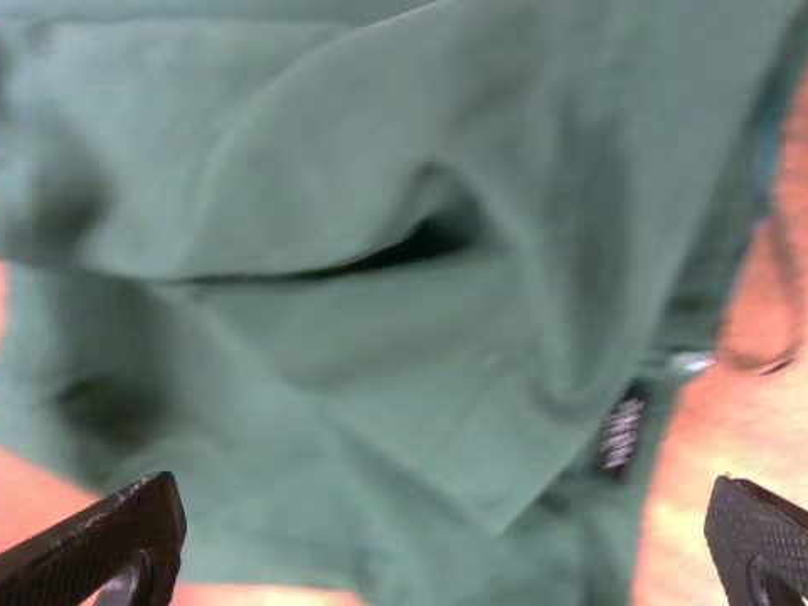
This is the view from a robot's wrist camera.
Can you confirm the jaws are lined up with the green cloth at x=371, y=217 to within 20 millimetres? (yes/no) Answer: no
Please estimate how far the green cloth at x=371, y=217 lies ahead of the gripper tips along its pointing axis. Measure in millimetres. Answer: 140 millimetres
